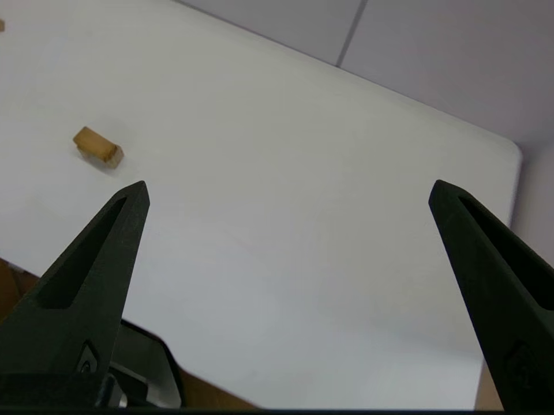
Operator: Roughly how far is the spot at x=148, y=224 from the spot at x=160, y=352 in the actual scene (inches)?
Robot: 7.7
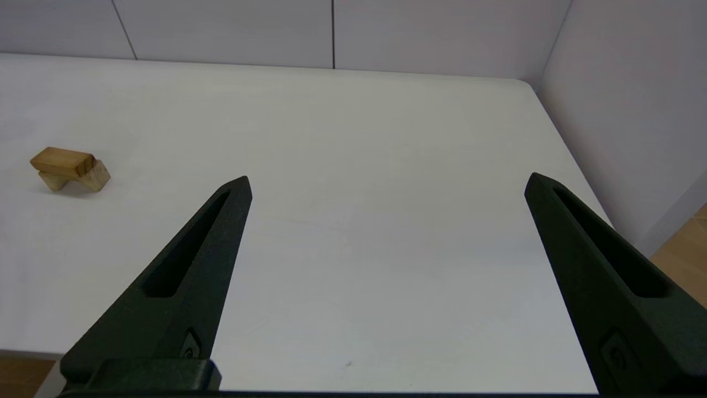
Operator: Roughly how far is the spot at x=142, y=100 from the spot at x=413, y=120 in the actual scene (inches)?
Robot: 18.3
